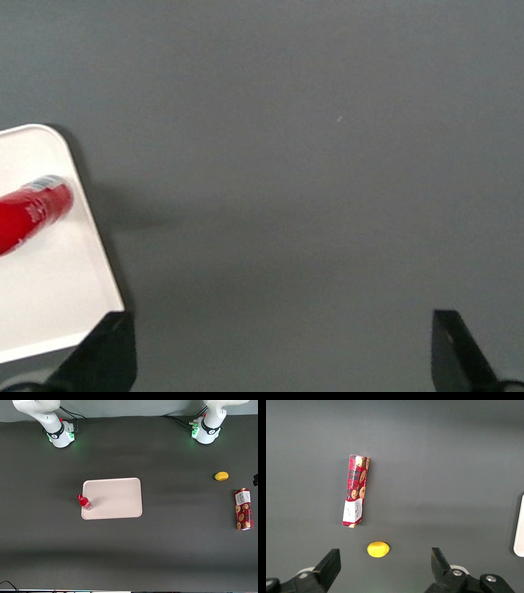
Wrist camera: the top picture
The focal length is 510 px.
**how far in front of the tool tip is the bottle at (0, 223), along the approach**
296 millimetres

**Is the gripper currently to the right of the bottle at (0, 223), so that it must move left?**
Yep

